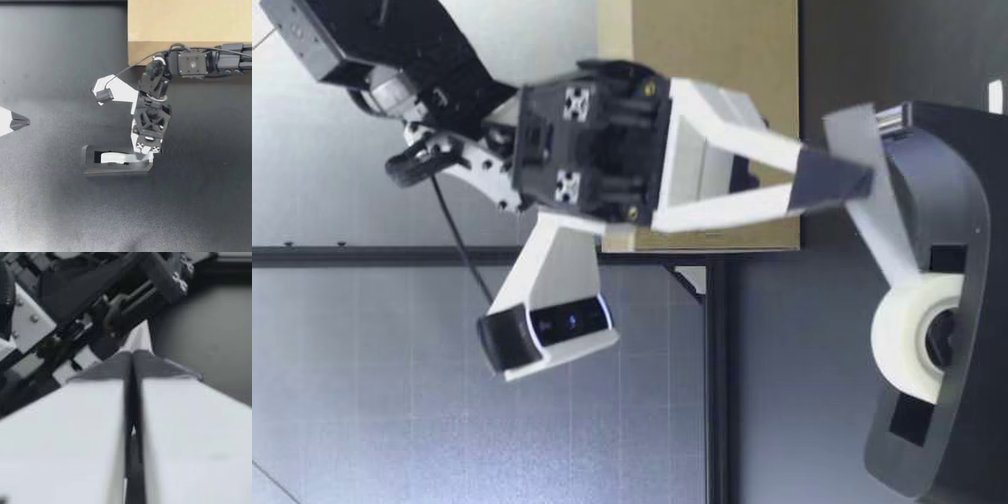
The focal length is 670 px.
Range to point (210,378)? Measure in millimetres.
595 mm
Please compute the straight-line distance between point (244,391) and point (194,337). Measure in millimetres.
96 mm
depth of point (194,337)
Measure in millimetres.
650 mm
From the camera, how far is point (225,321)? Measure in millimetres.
676 mm
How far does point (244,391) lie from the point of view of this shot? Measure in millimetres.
578 mm
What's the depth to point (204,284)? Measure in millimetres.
741 mm
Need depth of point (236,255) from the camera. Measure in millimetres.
768 mm
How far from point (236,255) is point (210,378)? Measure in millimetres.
230 mm
